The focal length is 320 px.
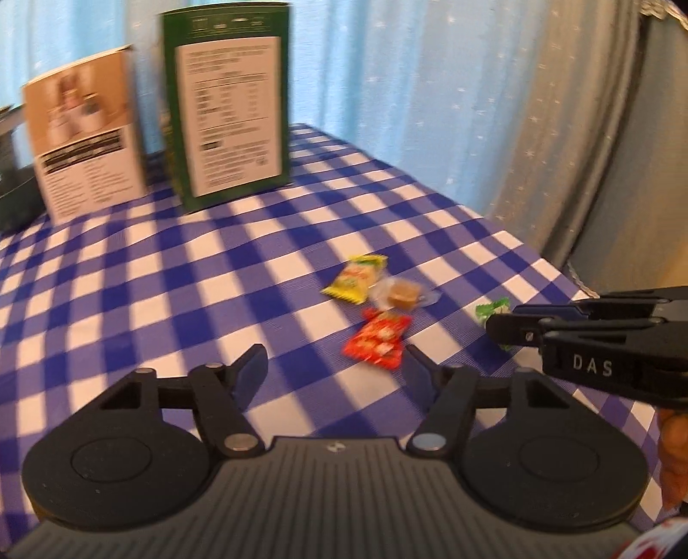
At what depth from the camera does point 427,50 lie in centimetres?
55.1

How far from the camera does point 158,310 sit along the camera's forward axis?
0.205 meters

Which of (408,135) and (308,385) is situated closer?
(308,385)

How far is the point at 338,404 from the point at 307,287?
9.3cm

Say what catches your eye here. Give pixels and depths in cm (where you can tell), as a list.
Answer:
- red packet (379,345): 18.5 cm
- yellow candy (356,282): 23.0 cm
- clear-wrapped brown sweet (402,293)

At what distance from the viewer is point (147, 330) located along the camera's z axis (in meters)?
0.190

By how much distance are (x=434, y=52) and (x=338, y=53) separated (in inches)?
8.30

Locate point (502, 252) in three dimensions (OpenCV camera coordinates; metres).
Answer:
(0.167, -0.020, 0.290)

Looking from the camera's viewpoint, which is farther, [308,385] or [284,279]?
[284,279]

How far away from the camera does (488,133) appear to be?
74.7cm

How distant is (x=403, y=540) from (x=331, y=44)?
0.687 meters

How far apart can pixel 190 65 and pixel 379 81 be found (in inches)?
19.47

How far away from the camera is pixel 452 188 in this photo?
79.2 cm

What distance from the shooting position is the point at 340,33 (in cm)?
53.0

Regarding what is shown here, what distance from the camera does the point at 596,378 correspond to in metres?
0.092

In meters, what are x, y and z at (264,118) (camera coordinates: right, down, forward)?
(-0.070, -0.152, 0.287)

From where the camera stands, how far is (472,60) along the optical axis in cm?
56.7

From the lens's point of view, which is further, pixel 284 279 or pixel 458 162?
pixel 458 162
